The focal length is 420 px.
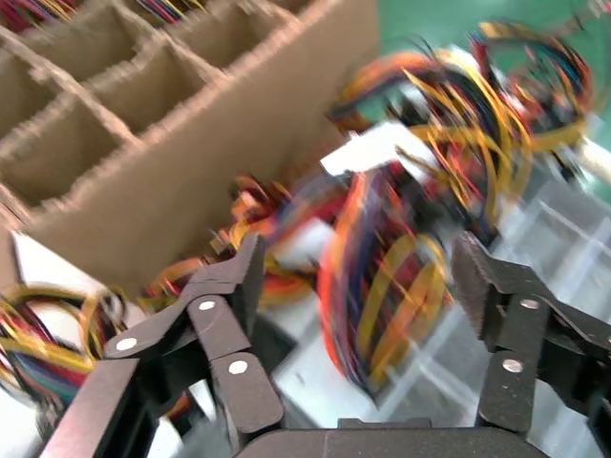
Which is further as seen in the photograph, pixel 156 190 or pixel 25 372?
pixel 156 190

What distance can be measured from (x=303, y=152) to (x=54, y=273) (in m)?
0.269

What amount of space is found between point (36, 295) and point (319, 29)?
307 mm

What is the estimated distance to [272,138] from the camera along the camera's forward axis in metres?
0.419

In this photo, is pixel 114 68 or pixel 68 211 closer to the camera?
pixel 68 211

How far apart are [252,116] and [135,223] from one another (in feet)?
0.448

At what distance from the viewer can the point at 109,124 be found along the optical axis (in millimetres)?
344

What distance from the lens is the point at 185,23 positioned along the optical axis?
0.392 metres

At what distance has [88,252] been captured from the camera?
0.326m

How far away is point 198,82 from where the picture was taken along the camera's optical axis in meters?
0.399

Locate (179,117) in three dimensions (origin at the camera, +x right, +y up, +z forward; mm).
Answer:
(-96, 85, 325)

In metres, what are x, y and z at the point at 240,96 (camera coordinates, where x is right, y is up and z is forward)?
(-0.054, 0.111, 0.354)

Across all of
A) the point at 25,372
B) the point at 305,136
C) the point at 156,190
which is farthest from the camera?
the point at 305,136

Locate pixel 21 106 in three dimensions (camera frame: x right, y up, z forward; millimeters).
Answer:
(-266, 115, 405)

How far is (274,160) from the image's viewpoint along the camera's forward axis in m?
0.442

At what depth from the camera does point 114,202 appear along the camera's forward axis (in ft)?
1.046

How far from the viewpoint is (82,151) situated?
0.382 m

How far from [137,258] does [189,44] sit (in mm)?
206

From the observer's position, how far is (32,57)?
0.376 metres

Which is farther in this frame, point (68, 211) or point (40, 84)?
point (40, 84)

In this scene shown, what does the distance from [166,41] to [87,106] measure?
3.58 inches

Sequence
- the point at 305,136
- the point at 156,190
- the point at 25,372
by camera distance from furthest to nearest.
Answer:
the point at 305,136
the point at 156,190
the point at 25,372

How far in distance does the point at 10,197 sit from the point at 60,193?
0.088 metres
